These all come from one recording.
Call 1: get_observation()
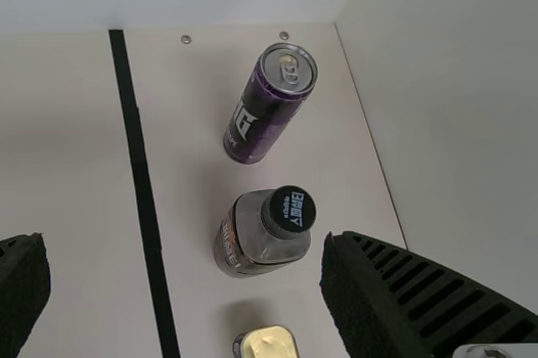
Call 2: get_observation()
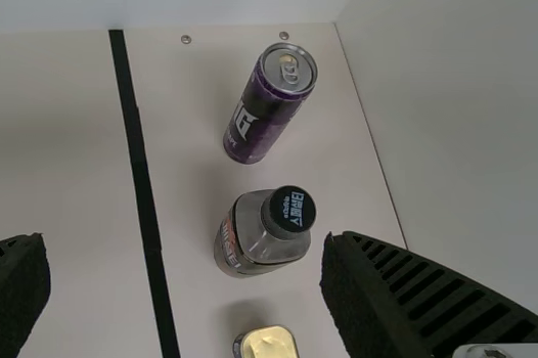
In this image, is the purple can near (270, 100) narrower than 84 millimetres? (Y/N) Y
